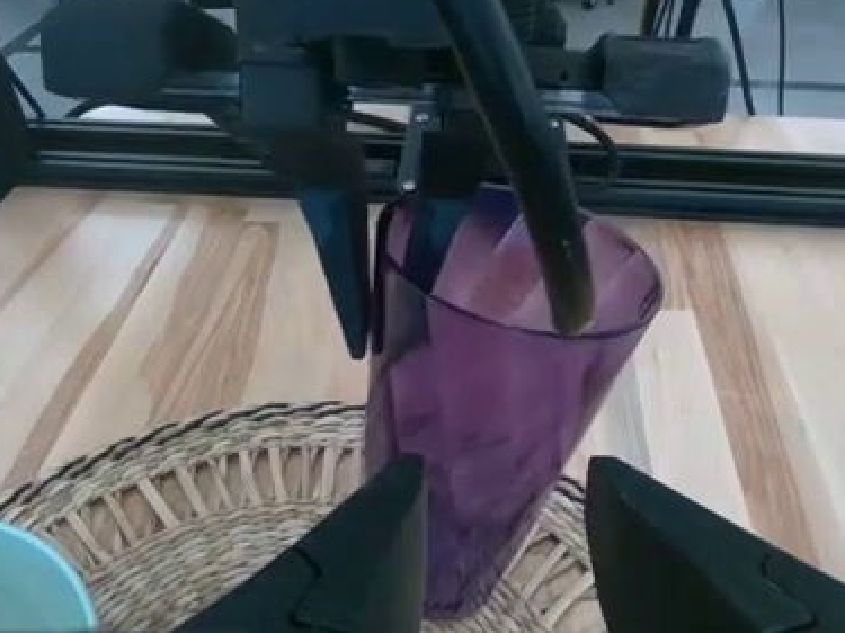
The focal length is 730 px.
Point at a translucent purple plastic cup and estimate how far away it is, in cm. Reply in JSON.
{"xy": [490, 388], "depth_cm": 19.6}
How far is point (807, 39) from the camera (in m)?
3.163
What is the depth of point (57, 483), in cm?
35.0
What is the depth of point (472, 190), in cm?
21.8
